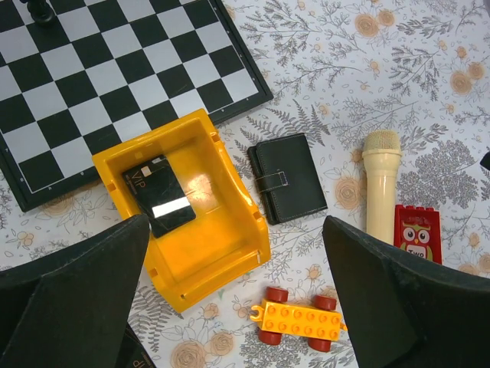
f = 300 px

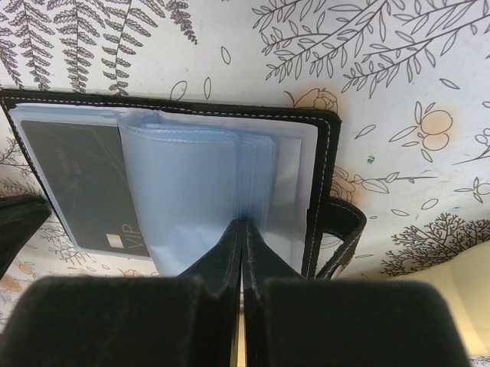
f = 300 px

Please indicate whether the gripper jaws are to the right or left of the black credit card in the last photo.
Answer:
right
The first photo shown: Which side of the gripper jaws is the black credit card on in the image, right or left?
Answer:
left
